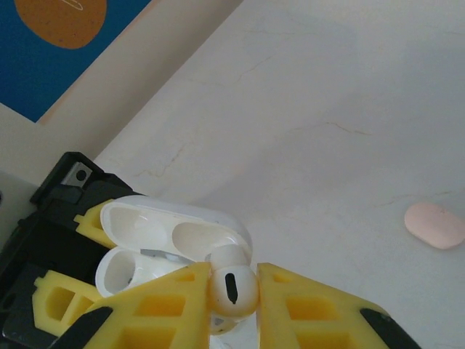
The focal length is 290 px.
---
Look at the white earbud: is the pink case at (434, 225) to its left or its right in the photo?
right
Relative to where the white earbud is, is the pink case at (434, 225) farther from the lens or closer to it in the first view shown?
farther
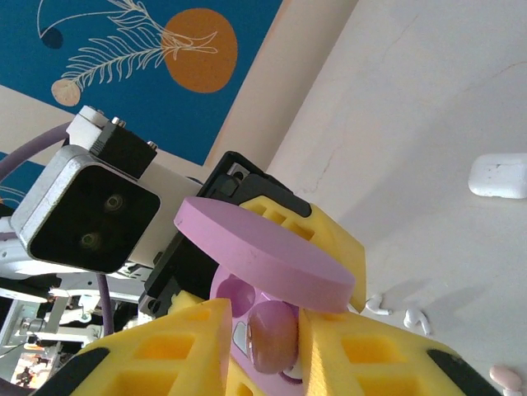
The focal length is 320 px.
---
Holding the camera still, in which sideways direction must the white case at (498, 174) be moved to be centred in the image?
left
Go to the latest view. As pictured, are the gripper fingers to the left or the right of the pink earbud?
left
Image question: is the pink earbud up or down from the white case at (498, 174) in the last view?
down
